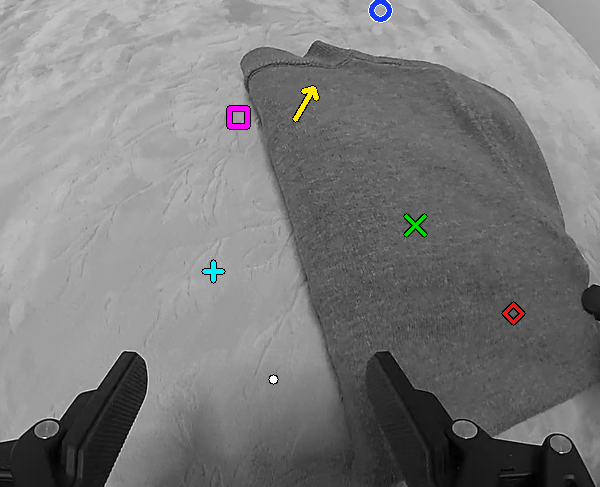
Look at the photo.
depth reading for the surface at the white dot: 0.18m
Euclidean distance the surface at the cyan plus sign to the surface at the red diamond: 0.18m
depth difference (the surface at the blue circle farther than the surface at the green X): 0.13m
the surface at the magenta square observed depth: 0.25m
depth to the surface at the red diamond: 0.19m
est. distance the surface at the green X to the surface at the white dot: 0.11m
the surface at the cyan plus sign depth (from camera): 0.21m
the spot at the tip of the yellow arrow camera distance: 0.23m
